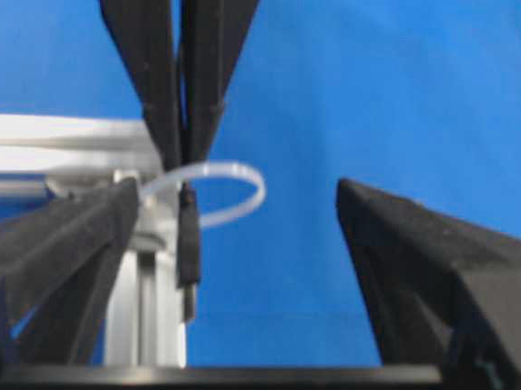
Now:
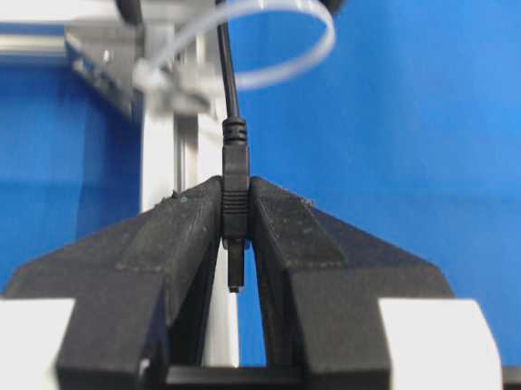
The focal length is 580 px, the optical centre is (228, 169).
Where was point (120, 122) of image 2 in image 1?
hidden
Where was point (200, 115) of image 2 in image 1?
[158, 252]
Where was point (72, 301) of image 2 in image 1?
out of view
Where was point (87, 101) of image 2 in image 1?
hidden
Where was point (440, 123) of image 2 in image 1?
hidden
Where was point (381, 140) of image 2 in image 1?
[318, 261]
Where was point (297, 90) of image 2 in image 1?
[245, 218]
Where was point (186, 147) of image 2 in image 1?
[146, 279]
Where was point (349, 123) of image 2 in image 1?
[290, 246]
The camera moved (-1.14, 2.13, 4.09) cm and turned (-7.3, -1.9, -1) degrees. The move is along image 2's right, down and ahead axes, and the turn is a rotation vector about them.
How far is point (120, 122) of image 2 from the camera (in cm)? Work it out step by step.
Match in image 1: hidden, so can't triangulate
Depth ≈ 22.8 cm
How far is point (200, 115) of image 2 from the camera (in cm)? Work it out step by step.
Match in image 1: (158, 252)
Lens distortion: small
With the camera's turn undone = (158, 252) rotated by (7.3, 1.9, 1) degrees = (177, 176)
Parallax in y = 176 - 115 = 61 px
Pixels from centre = 176 - 169 = 7 px
Depth = (focal length * move down - pixels from centre * move ahead) / parallax = (580 * 2.13 - 7 * 4.09) / 61 = (1235.4 - 28.63) / 61 = 1206.77 / 61 = 19.8 cm
